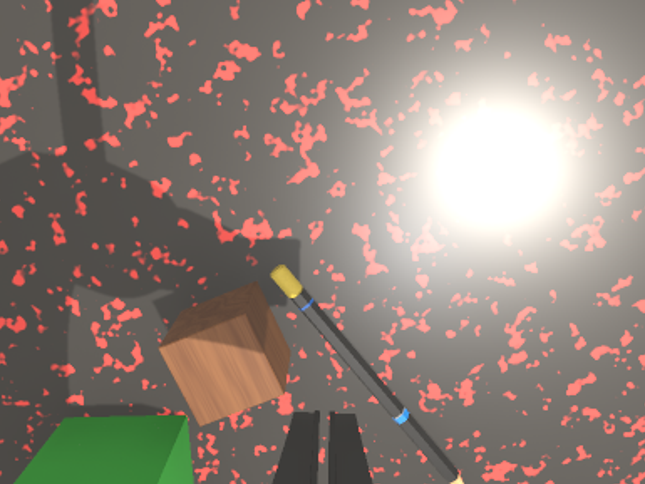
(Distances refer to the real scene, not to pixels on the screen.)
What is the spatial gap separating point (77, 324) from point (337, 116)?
151 mm

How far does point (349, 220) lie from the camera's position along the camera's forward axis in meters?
0.253

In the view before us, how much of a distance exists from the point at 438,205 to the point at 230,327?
101mm

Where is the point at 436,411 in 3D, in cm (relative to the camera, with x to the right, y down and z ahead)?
(5.4, 7.9, 27.8)

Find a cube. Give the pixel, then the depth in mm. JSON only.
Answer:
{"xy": [106, 479], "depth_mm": 238}

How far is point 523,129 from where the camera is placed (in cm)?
24.0

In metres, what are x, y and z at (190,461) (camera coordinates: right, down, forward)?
(-0.063, 0.105, 0.285)

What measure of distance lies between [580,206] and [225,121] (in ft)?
0.511

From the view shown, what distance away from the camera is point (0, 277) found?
0.263 metres

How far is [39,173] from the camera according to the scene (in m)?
0.249

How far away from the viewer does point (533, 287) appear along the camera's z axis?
26.0 cm

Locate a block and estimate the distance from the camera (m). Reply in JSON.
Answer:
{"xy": [227, 354], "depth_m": 0.230}

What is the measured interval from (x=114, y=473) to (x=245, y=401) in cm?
6.2

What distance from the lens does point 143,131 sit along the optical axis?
243 millimetres

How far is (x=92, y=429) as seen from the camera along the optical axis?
0.891 ft

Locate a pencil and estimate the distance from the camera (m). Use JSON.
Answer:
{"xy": [366, 375], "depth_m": 0.265}

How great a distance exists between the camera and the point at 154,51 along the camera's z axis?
234 mm
